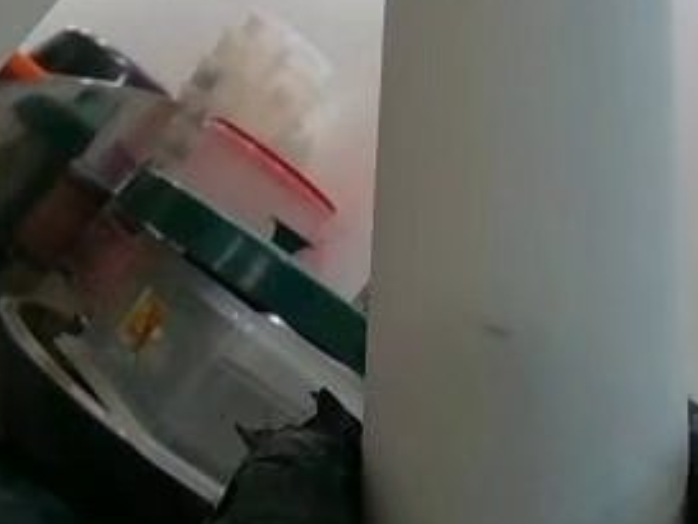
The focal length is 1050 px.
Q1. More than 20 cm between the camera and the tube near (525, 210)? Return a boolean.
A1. False

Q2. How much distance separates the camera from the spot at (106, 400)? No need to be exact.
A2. 93 cm, roughly.

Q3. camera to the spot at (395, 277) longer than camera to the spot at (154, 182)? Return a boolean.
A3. False

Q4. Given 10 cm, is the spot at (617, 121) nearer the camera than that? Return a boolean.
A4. True

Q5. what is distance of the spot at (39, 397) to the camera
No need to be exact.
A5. I'd say 92 cm.

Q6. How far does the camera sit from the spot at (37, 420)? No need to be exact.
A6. I'd say 92 cm.

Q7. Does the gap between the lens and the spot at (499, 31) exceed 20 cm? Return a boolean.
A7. False

